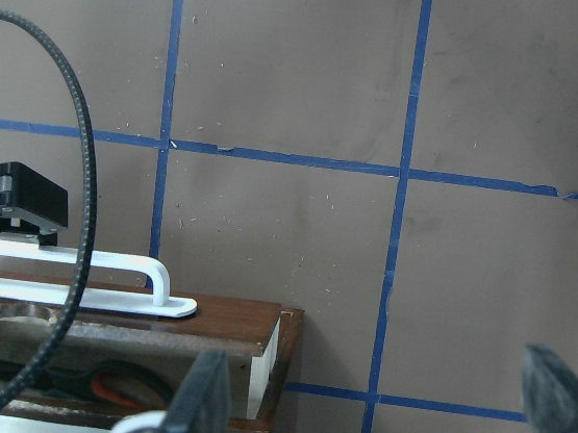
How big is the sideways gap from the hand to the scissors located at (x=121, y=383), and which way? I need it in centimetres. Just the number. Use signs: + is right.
-17.5

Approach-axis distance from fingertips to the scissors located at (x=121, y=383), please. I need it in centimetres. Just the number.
19.1

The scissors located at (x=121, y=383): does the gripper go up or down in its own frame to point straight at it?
down

